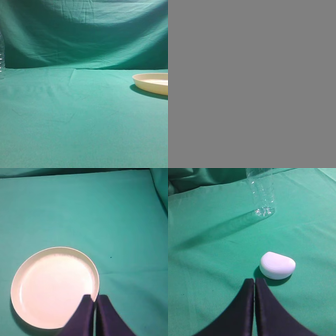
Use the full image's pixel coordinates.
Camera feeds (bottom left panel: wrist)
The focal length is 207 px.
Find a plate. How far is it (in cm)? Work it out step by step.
Location: (52, 287)
Edge pixels: (18, 315), (88, 257)
Apparent span = √((88 - 18)² + (315 - 257)²) = 91 px
True span ≈ 18.7 cm
Depth = focal length × true span / apparent span = 207 × 18.7 / 91 = 42.5 cm
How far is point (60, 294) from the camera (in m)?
0.456
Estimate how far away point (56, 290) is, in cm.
46.1
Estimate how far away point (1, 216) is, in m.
0.581
